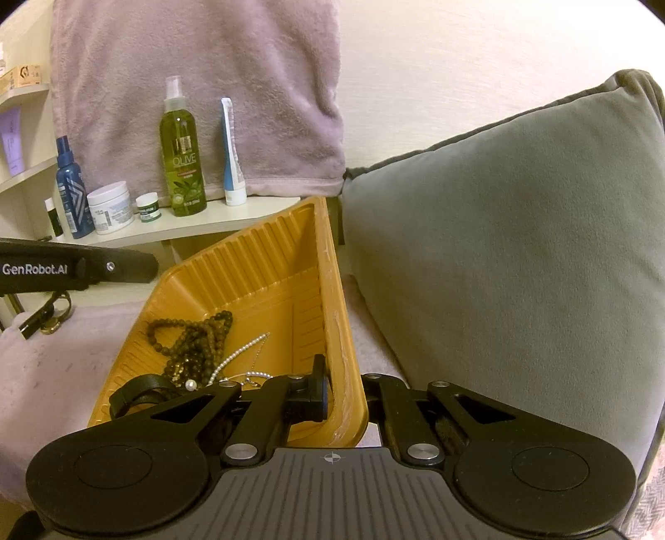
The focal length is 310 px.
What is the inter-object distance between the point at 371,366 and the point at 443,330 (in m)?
0.083

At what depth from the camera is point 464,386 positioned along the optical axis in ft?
0.667

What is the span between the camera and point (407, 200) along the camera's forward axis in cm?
25.2

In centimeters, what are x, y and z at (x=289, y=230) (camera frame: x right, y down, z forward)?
(-4.3, -5.7, 30.6)

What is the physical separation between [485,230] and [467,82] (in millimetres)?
342

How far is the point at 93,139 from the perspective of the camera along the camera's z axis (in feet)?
0.965

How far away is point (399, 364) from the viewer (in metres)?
0.269

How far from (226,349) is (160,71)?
34.2 centimetres

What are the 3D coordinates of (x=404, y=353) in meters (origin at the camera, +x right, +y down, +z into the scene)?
(0.061, 0.057, 0.260)

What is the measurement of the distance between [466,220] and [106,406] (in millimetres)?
275

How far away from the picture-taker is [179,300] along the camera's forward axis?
0.311 meters

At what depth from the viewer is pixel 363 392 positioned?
0.096 metres

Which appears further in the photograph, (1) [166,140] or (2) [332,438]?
(1) [166,140]

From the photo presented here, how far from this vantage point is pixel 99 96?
0.867 feet

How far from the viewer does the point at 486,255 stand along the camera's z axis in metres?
0.189

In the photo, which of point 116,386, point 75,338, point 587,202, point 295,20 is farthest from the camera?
point 75,338

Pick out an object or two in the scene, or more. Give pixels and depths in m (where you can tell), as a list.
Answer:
- pearl strand [236,352]
- orange tray [258,266]: 0.320 m

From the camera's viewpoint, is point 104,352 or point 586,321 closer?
point 586,321
